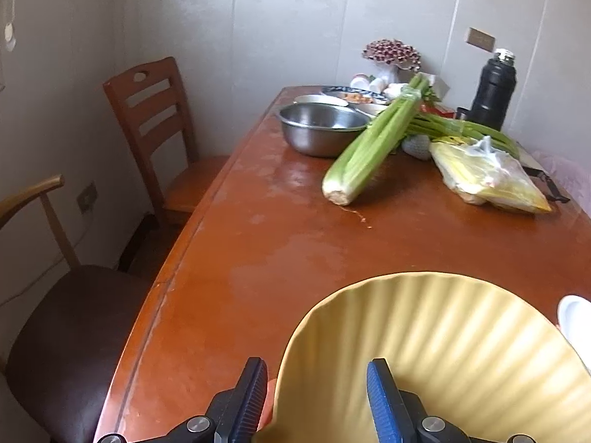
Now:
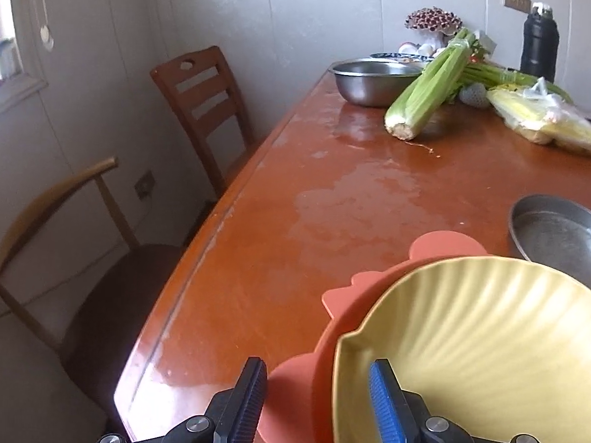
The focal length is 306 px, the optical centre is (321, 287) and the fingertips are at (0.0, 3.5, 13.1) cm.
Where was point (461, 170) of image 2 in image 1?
[389, 243]
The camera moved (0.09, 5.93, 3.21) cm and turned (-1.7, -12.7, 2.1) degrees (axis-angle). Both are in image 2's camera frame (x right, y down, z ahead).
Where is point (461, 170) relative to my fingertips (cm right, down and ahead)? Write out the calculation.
In image 1: (389, 243)
Lens distortion: too large to triangulate
Estimated depth ≈ 28.2 cm
Right of the camera ≈ 14.8 cm
Down from the camera ≈ -12.3 cm
Offset = (right, down, depth) − fingertips = (14.8, -12.3, 28.2) − (0.0, 3.5, 13.1) = (14.8, -15.8, 15.1) cm
Between the fingers? no
